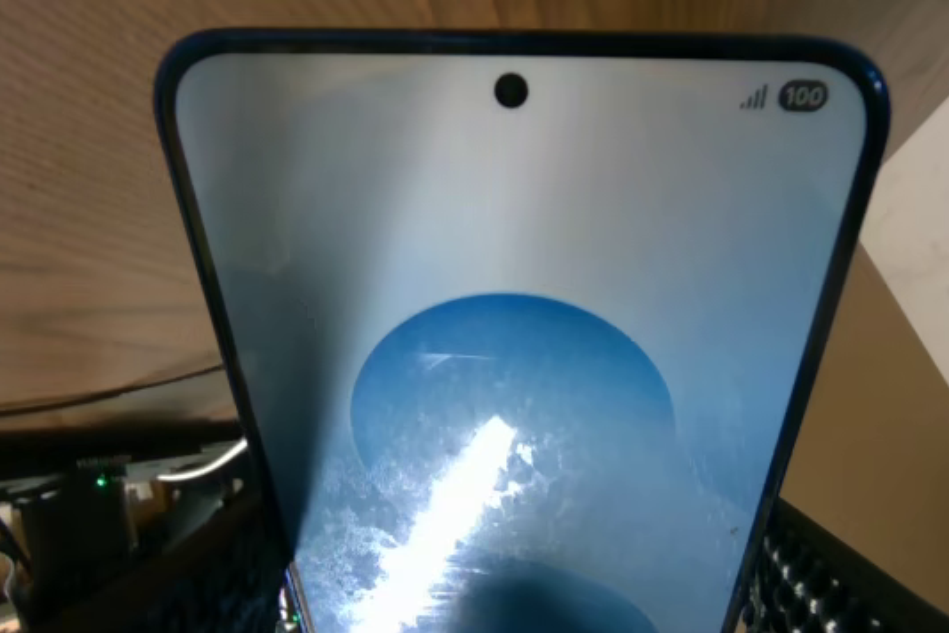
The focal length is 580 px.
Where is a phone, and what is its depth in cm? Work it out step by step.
Location: (523, 223)
Edges: (217, 334), (825, 334)
Span in pixels = 825 - 217 = 608 px
Real span ≈ 7.7 cm
Depth = focal length · real span / span in pixels = 580 · 7.7 / 608 = 7.3 cm
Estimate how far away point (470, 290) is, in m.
0.071
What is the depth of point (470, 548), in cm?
8.8
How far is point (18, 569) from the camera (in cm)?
38.2
